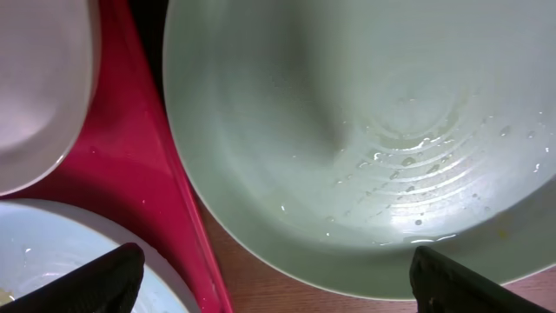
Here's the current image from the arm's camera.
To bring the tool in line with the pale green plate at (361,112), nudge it right.
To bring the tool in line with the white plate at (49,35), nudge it left.
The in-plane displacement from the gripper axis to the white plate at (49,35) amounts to 92 millimeters to the left and 68 millimeters up.
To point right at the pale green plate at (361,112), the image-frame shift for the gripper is up.
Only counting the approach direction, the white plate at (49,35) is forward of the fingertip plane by 50 millimeters.
